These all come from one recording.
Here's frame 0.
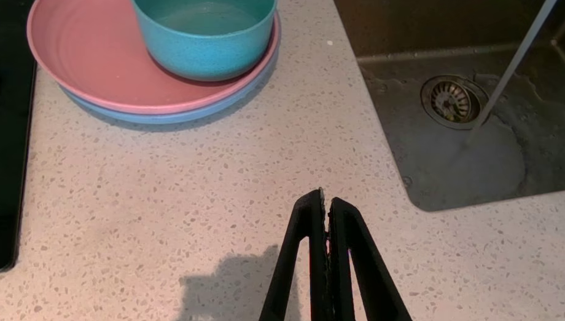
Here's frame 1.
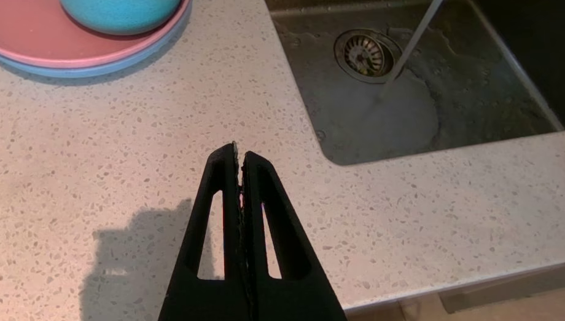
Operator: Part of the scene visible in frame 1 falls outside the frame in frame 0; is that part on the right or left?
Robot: right
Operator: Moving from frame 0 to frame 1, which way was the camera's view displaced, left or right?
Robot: right
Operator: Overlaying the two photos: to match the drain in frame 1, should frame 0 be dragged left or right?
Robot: left
